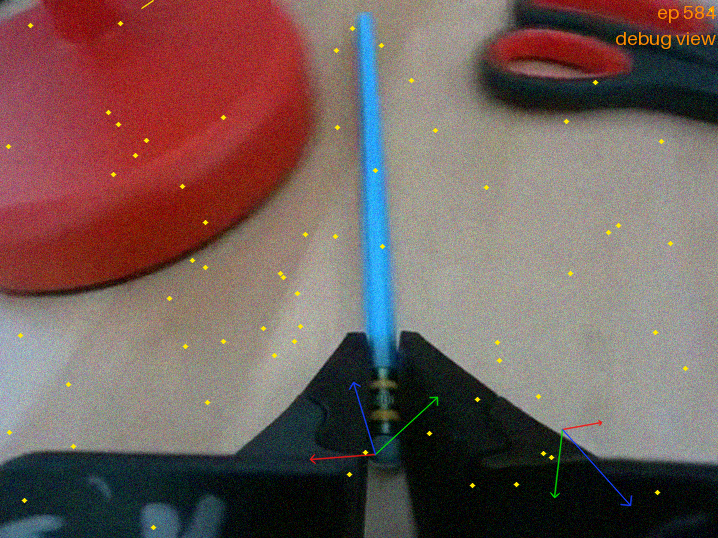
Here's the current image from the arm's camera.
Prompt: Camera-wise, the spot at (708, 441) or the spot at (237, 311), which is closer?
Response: the spot at (708, 441)

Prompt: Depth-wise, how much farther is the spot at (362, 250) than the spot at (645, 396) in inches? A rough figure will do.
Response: 1 inch

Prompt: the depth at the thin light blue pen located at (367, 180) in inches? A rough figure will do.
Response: 6 inches

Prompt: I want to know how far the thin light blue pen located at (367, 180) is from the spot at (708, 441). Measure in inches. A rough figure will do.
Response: 4 inches

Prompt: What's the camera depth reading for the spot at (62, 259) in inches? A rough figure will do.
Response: 5 inches

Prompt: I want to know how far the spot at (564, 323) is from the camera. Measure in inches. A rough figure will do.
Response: 5 inches

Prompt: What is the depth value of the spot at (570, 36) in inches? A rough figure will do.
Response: 7 inches

